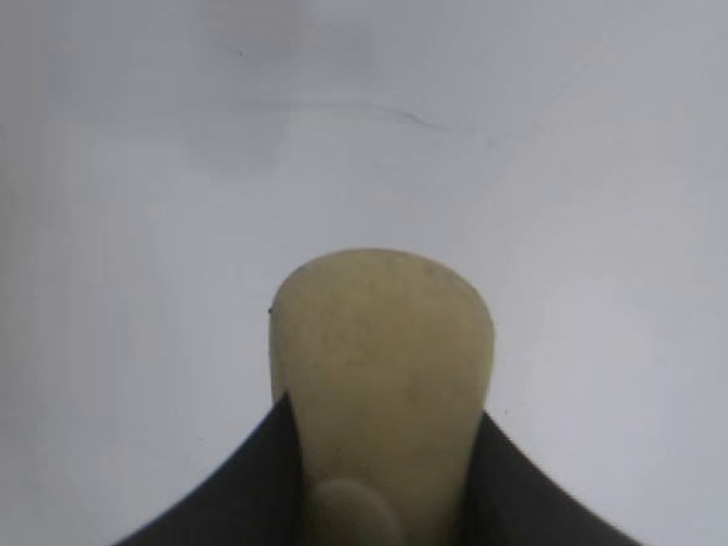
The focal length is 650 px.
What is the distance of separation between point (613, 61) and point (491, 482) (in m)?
0.24

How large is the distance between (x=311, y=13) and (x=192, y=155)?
79 millimetres

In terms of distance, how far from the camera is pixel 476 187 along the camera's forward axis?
0.28 meters

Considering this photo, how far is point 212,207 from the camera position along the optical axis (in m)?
0.29

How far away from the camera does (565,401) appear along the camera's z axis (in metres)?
0.30

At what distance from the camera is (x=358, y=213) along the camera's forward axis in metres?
0.28

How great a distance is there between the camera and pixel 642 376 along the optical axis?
296 millimetres

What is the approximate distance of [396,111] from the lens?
0.28 m

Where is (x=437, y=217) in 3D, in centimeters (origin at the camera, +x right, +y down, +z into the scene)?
(3.2, -2.5, 28.4)

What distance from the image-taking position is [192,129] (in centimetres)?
28.0

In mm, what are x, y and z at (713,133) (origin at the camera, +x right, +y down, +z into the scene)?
(150, -60, 276)

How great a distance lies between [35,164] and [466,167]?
18.7 centimetres

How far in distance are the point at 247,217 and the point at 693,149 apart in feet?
0.64

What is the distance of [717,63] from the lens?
10.65 inches

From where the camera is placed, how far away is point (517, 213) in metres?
0.28

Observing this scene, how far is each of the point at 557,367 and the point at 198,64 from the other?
20.7 cm

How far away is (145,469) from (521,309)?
0.19 metres

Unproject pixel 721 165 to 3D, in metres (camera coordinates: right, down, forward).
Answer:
(0.154, -0.046, 0.278)
